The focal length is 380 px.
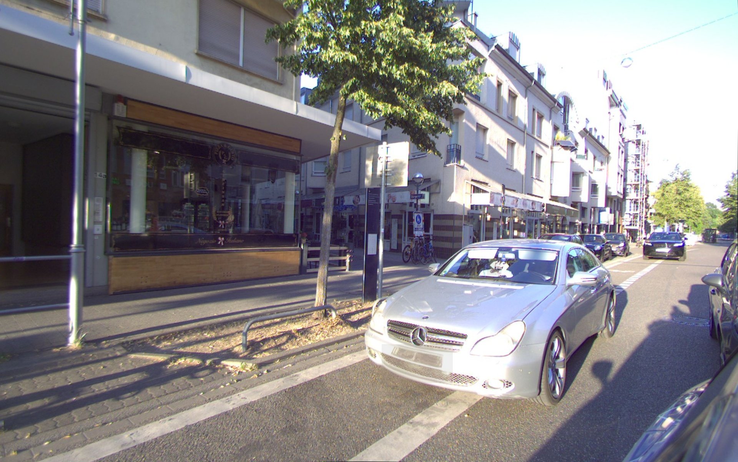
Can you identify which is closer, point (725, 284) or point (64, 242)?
point (725, 284)

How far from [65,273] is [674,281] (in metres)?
16.0

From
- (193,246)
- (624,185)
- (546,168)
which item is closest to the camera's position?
(193,246)

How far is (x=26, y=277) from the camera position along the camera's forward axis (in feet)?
25.4

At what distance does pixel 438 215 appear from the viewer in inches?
716

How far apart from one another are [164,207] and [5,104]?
14790 millimetres

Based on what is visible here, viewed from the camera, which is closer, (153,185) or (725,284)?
(725,284)

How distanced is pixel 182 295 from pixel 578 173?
36477 mm

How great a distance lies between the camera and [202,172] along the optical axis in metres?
18.0

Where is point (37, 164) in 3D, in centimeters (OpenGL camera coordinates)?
(-853, 157, -998)

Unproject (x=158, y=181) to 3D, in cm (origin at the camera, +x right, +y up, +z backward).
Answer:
(-914, 194, -1702)

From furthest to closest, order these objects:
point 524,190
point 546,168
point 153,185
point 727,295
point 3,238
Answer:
1. point 546,168
2. point 524,190
3. point 153,185
4. point 3,238
5. point 727,295

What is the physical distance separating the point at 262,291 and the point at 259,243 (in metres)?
1.77

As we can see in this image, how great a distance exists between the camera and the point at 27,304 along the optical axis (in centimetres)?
622

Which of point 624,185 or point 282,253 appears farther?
point 624,185

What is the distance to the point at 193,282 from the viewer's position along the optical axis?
832 centimetres

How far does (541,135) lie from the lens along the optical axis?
2674 cm

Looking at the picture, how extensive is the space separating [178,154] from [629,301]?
10342 millimetres

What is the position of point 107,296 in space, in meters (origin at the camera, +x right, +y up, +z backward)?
(-4.72, -1.23, -7.01)

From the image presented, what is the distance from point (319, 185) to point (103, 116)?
69.7 ft

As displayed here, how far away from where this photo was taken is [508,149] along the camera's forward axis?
2159 cm

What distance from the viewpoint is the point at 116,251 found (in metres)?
7.21

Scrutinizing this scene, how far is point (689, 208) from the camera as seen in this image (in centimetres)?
5107
